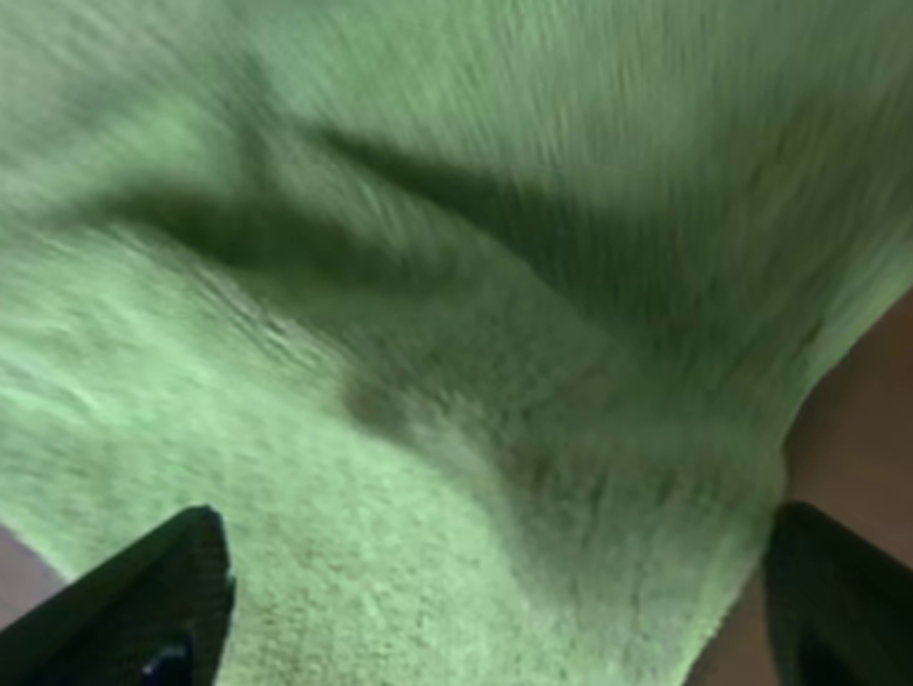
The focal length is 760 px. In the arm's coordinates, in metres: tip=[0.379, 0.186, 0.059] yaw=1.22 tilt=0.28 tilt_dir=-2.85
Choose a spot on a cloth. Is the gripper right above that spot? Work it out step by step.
Cloth: at (343, 200)
Going straight down, the gripper lands at: (539, 394)
Gap right in the image ≈ -0.042 m
Gap up in the image ≈ 0.038 m
Image right, in the arm's axes = (cos(yaw), sin(yaw)) = (cos(1.22), sin(1.22)) = (0.344, 0.939)
Image up, in the arm's axes = (-sin(yaw), cos(yaw)) = (-0.939, 0.344)
Move = gap right · image right + gap up · image up = -0.042 · (0.344, 0.939) + 0.038 · (-0.939, 0.344) = (-0.050, -0.026) m
New position = tip + move = (0.379, 0.186) + (-0.050, -0.026) = (0.329, 0.160) m
Length of the move = √((-0.050)² + (-0.026)²) = 0.056 m
Lined up (within 0.02 m)? 0.056 ≥ 0.02, so no
